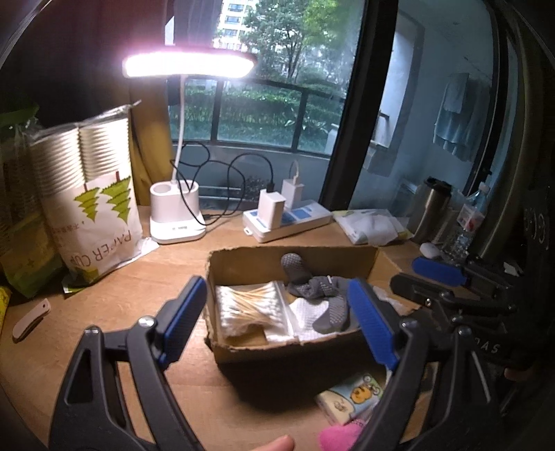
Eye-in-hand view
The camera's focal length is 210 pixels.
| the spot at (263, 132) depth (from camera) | 20 in. |
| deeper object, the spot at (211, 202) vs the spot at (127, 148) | The spot at (211, 202). |
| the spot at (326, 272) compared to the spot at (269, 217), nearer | The spot at (326, 272). |
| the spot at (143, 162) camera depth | 13 in. |
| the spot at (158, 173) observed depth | 14 in. |
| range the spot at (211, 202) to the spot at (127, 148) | 10 in. |
